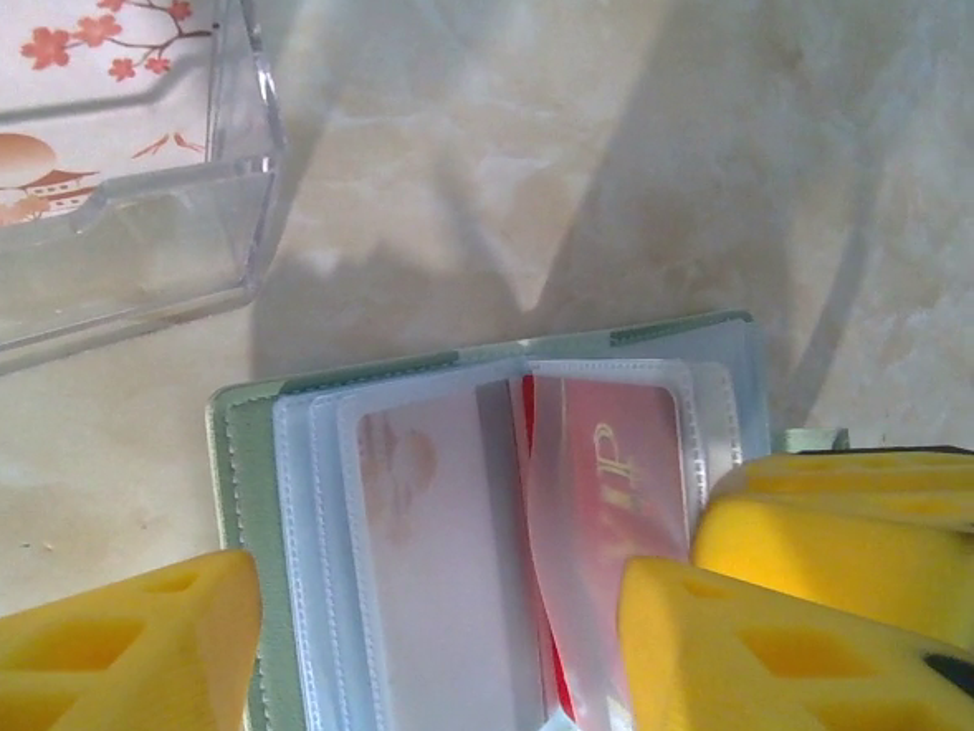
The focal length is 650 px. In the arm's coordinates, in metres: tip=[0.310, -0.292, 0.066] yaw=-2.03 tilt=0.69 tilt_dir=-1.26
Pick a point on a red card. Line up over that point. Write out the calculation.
Red card: at (627, 477)
Spot straight below the gripper: (335, 523)
Offset right in the image ≈ 0.048 m
Offset up in the image ≈ 0.009 m
Image right, in the arm's axes = (cos(yaw), sin(yaw)) = (cos(-2.03), sin(-2.03)) = (-0.443, -0.896)
Image up, in the arm's axes = (-sin(yaw), cos(yaw)) = (0.896, -0.443)
Move = offset right × image right + offset up × image up = 0.048 × (-0.443, -0.896) + 0.009 × (0.896, -0.443) = (-0.013, -0.047) m
New position = tip + move = (0.310, -0.292) + (-0.013, -0.047) = (0.297, -0.339) m
Distance to move = √((-0.013)² + (-0.047)²) = 0.049 m
Lined up to begin with (within 0.02 m)? 0.049 ≥ 0.02, so no
